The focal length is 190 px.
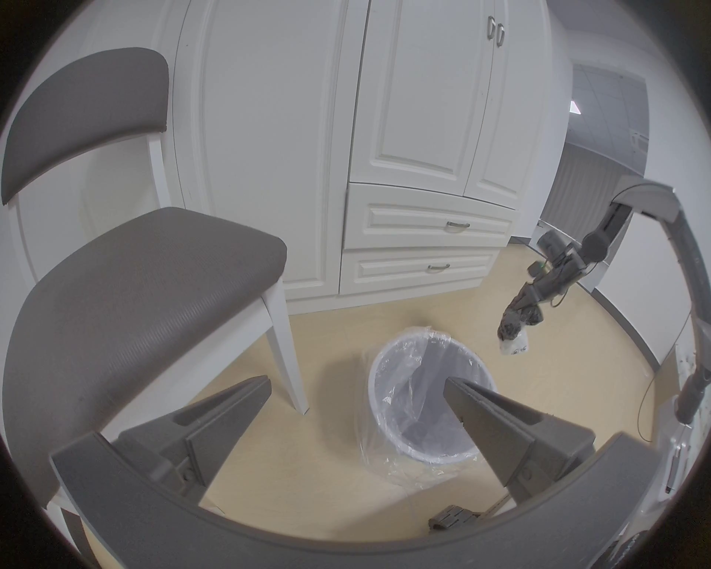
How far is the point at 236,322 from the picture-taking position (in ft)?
0.509

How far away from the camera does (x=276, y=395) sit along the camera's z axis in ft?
1.445

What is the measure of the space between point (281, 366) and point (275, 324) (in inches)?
3.96

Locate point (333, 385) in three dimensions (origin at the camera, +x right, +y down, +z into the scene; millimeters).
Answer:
(-58, 274, 488)

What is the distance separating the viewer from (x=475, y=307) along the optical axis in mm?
814

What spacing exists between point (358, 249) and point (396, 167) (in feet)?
0.830

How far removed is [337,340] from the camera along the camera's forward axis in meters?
0.608

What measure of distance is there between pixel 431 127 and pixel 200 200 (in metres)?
0.602

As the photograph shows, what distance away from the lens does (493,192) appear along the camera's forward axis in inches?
22.72

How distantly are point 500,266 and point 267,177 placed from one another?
152.0 centimetres

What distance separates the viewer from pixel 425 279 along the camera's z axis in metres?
0.750

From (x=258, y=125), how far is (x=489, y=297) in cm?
115.3

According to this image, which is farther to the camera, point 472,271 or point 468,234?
point 472,271

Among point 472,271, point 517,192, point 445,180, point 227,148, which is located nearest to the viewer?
point 227,148

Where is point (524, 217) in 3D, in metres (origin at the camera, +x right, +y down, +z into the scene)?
(1.769, -0.708, 1.521)

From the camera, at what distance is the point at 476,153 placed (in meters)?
0.467

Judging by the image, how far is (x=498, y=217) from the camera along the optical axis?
64.4 cm

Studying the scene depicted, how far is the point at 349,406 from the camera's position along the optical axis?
0.445m

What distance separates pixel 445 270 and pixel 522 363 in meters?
0.498

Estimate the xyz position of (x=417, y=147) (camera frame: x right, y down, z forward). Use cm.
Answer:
(16.5, -36.1, 42.5)

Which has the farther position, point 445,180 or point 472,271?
point 472,271

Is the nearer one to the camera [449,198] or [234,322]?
[234,322]

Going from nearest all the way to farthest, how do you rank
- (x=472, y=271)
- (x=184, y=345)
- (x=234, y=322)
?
(x=184, y=345) → (x=234, y=322) → (x=472, y=271)
